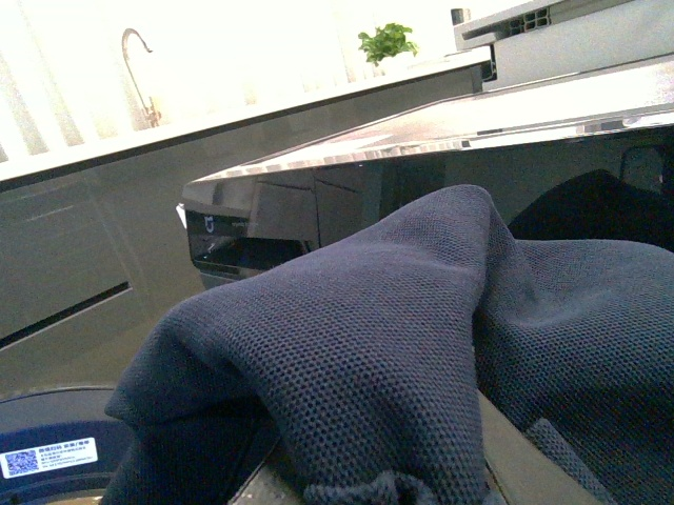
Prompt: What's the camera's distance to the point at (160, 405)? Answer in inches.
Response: 3.5

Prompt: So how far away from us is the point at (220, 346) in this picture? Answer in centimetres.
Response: 6.6

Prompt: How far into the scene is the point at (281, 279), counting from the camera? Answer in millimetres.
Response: 75

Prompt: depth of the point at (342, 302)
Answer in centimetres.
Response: 6.7

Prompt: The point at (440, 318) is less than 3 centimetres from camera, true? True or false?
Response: false

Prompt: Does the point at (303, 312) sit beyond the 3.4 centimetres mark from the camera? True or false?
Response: true

